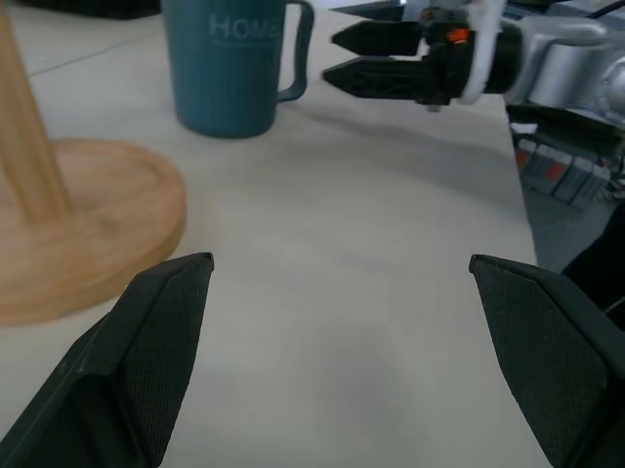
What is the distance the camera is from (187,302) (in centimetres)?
8.4

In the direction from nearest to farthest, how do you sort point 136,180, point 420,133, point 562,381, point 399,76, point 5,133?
point 562,381
point 5,133
point 136,180
point 399,76
point 420,133

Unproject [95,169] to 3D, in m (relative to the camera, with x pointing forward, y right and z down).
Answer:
(0.215, -0.122, -0.037)

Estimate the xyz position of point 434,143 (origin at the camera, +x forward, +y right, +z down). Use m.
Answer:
(0.316, 0.100, -0.076)

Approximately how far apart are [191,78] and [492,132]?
271 millimetres

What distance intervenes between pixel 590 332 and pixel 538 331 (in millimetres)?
12

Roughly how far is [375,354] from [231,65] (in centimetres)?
19.1

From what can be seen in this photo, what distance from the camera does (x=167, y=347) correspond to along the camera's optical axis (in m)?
0.07

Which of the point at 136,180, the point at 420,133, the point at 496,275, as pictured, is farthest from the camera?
the point at 420,133

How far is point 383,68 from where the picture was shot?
262 mm

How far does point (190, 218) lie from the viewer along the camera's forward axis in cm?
21.1

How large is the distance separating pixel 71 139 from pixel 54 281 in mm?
112

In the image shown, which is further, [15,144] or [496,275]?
[15,144]

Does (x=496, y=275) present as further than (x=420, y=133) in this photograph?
No

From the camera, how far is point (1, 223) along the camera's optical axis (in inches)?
6.91

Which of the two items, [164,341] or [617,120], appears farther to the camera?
[617,120]

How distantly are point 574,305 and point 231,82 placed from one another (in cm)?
23.3

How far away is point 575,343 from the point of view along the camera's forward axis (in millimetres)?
64

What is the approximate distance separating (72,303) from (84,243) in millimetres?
31

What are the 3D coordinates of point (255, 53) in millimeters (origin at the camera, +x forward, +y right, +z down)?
(239, -36, -114)

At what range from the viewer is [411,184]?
265 mm

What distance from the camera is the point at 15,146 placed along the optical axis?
0.15 meters

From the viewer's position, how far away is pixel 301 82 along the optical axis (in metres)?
0.31
